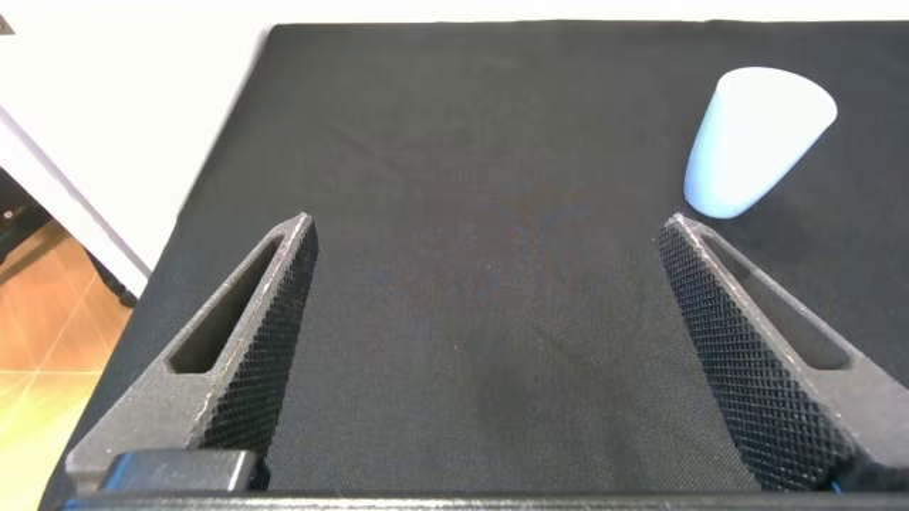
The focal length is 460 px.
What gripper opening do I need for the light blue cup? 2.9 in
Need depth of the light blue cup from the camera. 13.2 in
